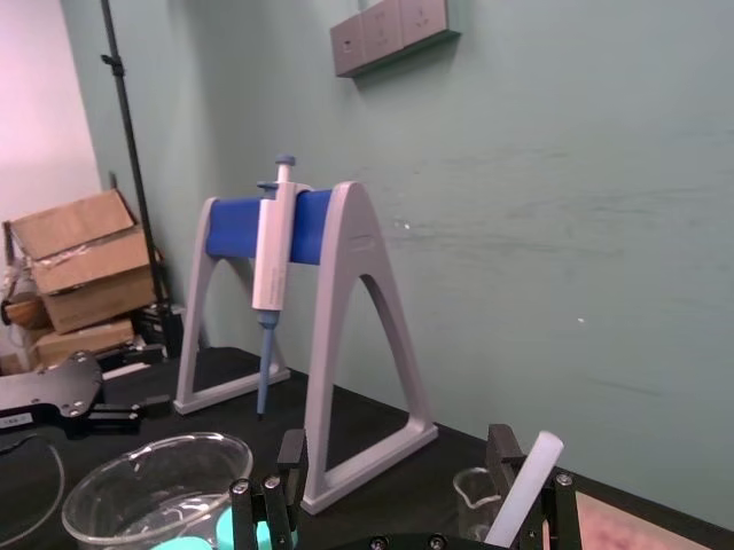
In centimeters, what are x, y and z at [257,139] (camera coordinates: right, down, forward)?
(-28.8, -36.3, 113.9)

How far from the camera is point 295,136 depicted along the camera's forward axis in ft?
3.362

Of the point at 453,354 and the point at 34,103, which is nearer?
the point at 453,354

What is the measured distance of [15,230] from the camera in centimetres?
149.5

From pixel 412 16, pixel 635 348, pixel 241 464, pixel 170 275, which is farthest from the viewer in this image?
pixel 170 275

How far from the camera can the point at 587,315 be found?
0.627 metres

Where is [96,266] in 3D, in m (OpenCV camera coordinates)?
(-0.982, -0.057, 1.604)

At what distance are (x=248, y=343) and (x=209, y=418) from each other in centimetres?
95.1

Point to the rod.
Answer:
(522, 487)

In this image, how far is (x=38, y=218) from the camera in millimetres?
1534

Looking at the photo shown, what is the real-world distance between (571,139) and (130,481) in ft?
1.999

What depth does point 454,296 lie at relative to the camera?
78.7 centimetres

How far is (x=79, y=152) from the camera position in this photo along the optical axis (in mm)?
2156

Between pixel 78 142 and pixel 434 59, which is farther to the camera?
pixel 78 142

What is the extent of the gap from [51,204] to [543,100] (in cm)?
230.4

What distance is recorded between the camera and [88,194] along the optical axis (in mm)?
2201

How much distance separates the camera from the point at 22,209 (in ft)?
6.719

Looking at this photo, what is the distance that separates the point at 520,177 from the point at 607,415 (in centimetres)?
36.3
